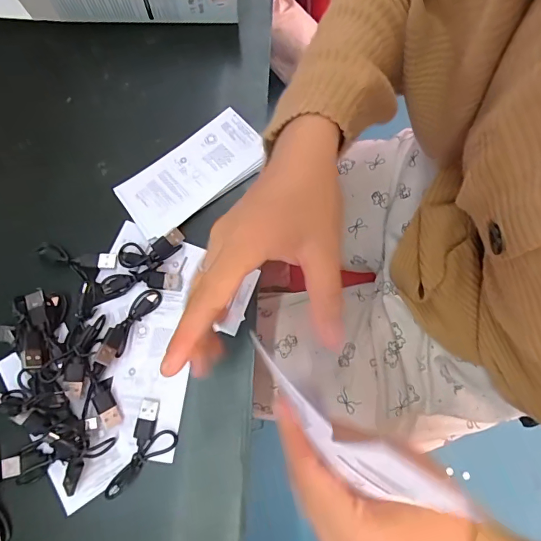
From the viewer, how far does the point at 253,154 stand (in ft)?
1.145

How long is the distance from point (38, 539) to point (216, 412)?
141 millimetres

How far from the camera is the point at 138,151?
354 millimetres

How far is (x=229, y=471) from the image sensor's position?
0.998 feet

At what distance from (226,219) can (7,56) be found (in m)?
0.301

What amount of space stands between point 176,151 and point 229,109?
6.0cm

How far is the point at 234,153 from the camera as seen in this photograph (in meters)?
0.349

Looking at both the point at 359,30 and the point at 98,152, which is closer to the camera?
the point at 359,30

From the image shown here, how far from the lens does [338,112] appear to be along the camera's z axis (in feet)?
0.829

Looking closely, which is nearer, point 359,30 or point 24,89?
point 359,30

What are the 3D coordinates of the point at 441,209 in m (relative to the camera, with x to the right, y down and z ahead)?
(0.163, -0.058, 0.393)

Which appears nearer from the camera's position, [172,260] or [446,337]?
[172,260]

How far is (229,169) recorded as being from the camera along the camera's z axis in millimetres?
347

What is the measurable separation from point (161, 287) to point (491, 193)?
247 mm

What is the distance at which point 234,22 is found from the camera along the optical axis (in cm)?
38.4

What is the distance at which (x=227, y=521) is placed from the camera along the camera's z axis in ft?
0.968

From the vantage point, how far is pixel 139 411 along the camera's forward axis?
313mm

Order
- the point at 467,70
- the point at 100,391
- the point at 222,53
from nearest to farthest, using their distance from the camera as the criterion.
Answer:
the point at 467,70 < the point at 100,391 < the point at 222,53

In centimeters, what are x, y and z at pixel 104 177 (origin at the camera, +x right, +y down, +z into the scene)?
(-14.0, -7.9, 35.1)

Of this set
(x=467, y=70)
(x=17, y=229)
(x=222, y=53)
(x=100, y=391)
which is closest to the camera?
(x=467, y=70)

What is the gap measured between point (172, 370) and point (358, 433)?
29.4 cm

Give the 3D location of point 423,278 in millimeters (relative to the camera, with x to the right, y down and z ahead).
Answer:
(147, 7, 401)

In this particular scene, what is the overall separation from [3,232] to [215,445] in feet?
0.785
